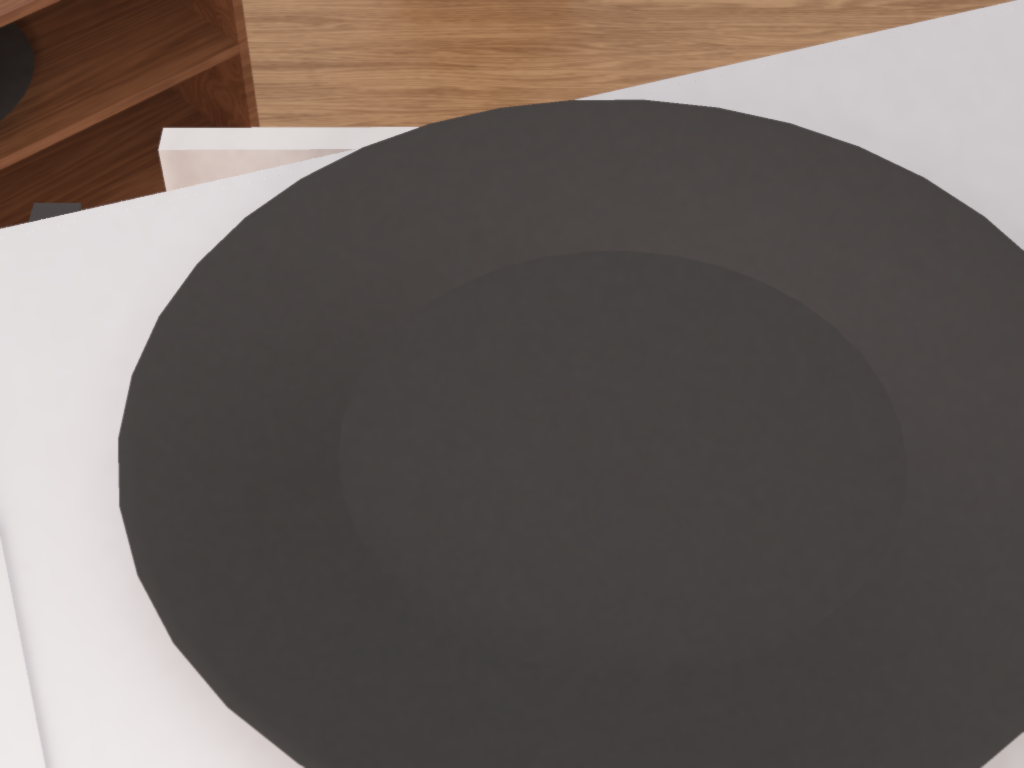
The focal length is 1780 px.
**Along the viewing direction, how far away is the spot at (213, 87) (cm)?**
182.4 centimeters

**Along the viewing direction, how far away is the plate @ (595, 453) (cm)?**
43.5 centimeters

**Along the viewing direction, how far away is the spot at (692, 665) (cm)?**
39.2 centimeters

**Along the viewing direction, how far away is the spot at (106, 194) (cm)?**
179.0 centimeters

**Along the viewing direction, how far away is the spot at (747, 24) (cm)?**
271.4 centimeters

**Along the viewing direction, how far away is the spot at (403, 325) (cm)?**
46.6 centimeters

**please estimate depth for the spot at (1019, 552)
Report lengths in cm.**
40.3 centimeters

**What is the true 3D distance from the plate @ (595, 453) to the spot at (1019, 552) (cm)?**
10.2 centimeters

